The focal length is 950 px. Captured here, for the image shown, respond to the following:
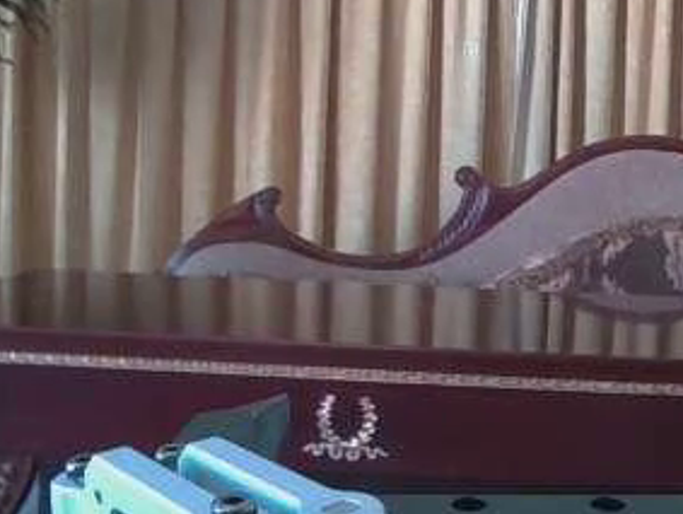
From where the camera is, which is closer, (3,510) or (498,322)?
(498,322)

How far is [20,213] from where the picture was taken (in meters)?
3.389

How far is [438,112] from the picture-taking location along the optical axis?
3.155m

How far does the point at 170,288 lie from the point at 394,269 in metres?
1.275

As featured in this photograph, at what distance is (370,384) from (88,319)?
1.216ft

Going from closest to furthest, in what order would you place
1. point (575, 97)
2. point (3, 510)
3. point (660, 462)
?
point (660, 462)
point (3, 510)
point (575, 97)

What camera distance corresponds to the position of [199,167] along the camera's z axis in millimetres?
3306

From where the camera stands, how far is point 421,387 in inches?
41.98

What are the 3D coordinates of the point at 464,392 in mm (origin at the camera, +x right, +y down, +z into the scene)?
(139, 150, 1056)

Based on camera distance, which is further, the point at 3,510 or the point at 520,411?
the point at 3,510

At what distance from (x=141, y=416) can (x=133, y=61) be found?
2.365 meters

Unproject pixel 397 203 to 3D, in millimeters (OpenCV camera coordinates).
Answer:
(194, -182, 3202)

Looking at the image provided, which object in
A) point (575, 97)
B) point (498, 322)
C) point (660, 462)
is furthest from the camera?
point (575, 97)

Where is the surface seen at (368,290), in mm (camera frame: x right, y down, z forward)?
(43, 48, 1395)

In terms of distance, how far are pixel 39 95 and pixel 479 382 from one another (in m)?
2.667

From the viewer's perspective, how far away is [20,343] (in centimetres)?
115.1

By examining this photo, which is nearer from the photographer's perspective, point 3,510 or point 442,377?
point 442,377

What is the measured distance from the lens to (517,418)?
104.9cm

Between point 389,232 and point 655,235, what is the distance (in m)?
1.114

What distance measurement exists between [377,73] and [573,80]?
0.658 meters

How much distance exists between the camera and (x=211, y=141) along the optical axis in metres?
3.288

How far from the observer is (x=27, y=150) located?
3.372 metres

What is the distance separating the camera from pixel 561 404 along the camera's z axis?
103.6 cm
